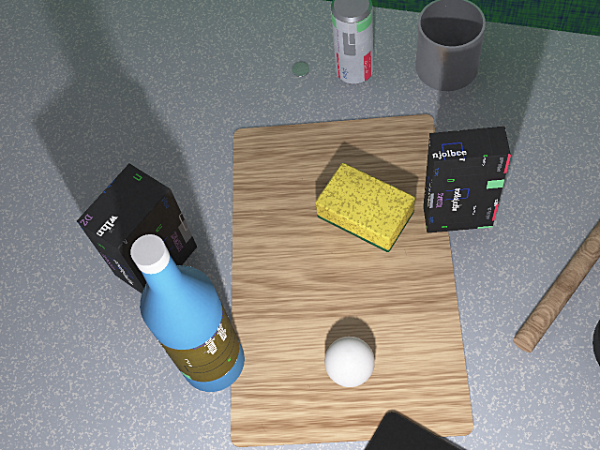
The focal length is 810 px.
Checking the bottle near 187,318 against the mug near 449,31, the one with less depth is the bottle.
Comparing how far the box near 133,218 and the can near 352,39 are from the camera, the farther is the can.
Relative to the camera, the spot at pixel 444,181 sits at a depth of ninety-one centimetres.
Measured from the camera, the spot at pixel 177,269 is seventy-four centimetres away.
